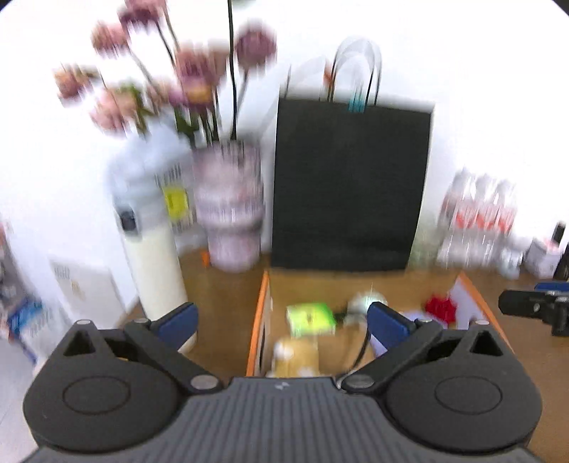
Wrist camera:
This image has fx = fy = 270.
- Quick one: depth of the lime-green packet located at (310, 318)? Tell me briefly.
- I'd estimate 37.7 centimetres.
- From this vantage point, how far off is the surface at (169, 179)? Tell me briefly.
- 49.0 centimetres or so.
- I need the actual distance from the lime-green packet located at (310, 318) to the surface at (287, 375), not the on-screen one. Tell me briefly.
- Roughly 13.5 centimetres.
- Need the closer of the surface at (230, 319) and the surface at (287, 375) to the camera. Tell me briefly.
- That's the surface at (287, 375).
